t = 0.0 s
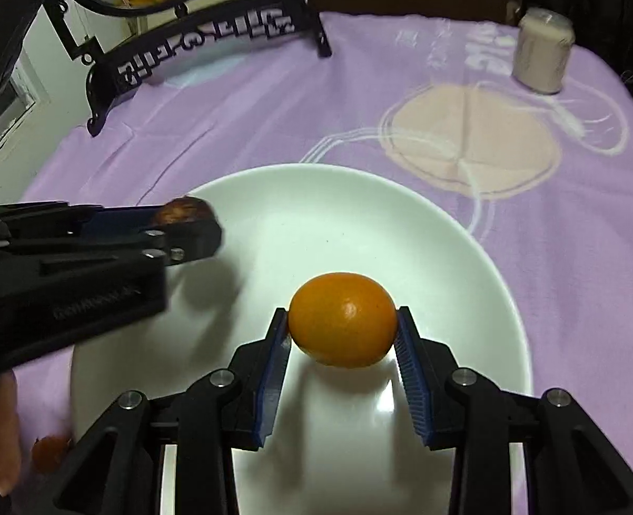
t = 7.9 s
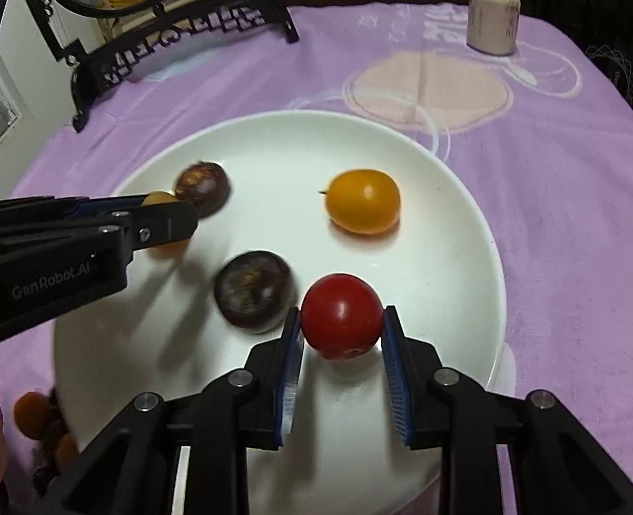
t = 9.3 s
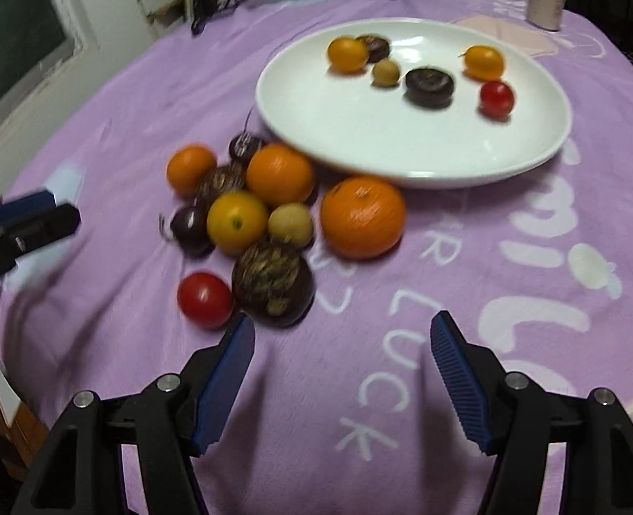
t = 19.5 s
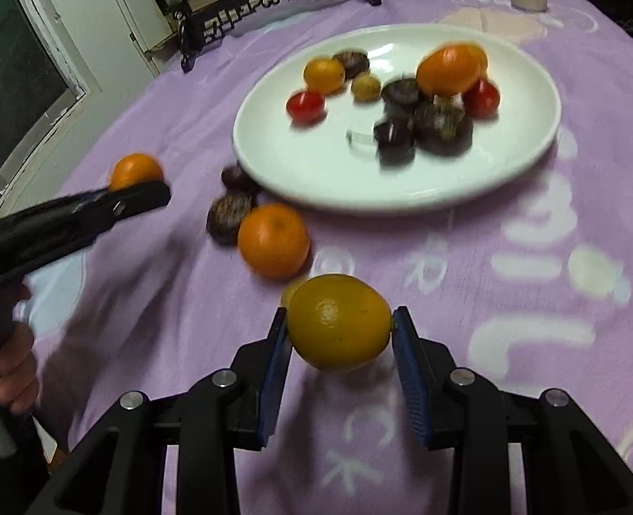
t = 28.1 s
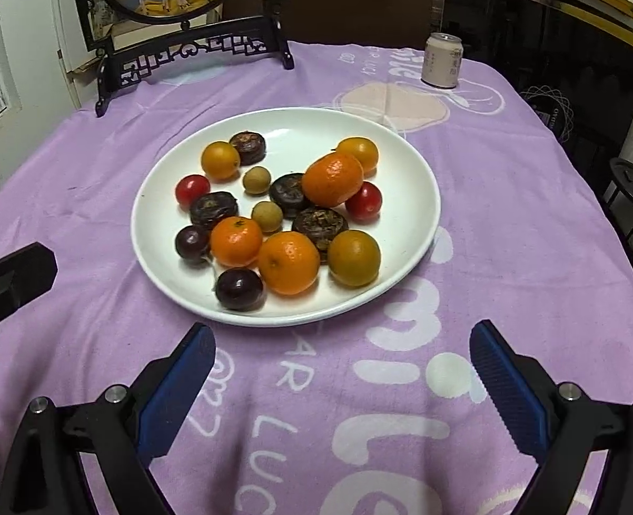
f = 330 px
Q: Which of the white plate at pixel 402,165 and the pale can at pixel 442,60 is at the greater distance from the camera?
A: The pale can.
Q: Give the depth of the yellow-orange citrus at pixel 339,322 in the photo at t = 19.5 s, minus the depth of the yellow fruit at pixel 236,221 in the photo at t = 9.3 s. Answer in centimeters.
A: -6.2cm.
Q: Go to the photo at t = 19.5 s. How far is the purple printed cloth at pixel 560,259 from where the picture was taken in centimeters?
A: 13.7cm.
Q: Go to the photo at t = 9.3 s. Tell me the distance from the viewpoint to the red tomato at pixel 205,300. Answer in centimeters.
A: 15.2cm.
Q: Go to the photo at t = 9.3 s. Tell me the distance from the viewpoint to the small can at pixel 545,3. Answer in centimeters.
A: 29.0cm.
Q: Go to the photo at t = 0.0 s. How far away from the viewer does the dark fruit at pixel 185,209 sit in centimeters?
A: 15.6cm.
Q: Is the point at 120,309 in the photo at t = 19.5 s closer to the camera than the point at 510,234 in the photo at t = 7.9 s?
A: No.
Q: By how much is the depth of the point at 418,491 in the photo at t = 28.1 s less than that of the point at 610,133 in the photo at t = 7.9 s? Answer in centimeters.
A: 4.3cm.
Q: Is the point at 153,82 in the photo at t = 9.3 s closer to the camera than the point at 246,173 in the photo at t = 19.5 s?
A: No.
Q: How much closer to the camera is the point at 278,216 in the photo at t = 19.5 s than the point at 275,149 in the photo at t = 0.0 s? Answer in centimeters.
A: 9.5cm.
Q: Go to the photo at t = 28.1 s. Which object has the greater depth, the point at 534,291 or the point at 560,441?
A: The point at 534,291.
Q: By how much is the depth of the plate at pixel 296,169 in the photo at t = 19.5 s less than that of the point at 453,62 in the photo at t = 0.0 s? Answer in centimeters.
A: 8.5cm.
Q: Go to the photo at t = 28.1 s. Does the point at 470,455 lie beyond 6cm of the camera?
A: Yes.
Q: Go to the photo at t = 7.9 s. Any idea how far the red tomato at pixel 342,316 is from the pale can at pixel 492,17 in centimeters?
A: 37.0cm.
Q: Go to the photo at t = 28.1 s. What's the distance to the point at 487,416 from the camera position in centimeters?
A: 16.0cm.
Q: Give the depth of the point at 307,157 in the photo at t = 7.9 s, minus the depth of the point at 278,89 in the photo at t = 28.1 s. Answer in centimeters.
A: -23.8cm.
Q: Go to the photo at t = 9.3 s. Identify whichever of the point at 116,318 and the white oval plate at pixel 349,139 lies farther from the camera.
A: The white oval plate at pixel 349,139.
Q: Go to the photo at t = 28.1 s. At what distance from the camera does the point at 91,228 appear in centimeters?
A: 26.9cm.
